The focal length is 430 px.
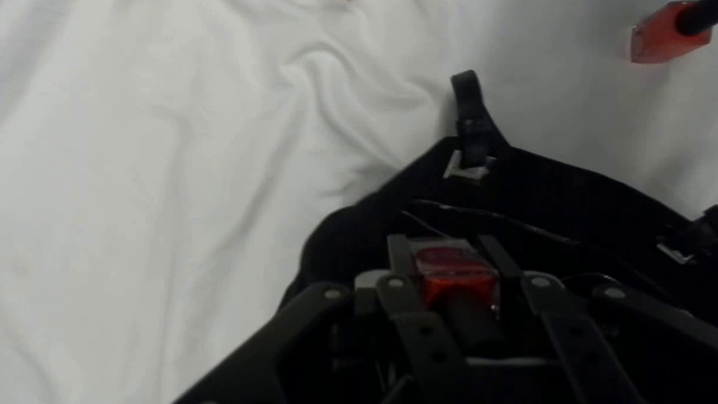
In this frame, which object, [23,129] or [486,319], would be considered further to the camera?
[23,129]

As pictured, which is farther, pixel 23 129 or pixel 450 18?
pixel 23 129

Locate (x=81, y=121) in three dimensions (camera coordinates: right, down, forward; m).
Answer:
(-0.230, -0.066, 0.363)

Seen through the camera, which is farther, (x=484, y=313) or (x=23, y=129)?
(x=23, y=129)

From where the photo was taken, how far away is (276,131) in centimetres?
34.3

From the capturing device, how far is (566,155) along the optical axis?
1.051 feet

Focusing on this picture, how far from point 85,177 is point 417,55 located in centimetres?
28.9

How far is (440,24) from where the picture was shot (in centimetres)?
32.5

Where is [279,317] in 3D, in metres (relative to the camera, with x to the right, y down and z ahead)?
(-0.020, 0.029, 0.110)

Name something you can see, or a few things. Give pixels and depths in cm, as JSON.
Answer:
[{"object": "red polish bottle", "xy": [457, 277], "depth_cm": 13.3}]

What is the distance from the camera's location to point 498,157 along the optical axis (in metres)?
0.256

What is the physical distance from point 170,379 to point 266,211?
159 mm

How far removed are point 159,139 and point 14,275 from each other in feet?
0.581

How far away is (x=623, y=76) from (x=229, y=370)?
13.22 inches

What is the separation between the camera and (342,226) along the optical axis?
0.231 m

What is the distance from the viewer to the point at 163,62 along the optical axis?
1.154 ft

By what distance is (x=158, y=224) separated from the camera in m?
0.359

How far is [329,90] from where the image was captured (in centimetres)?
33.6
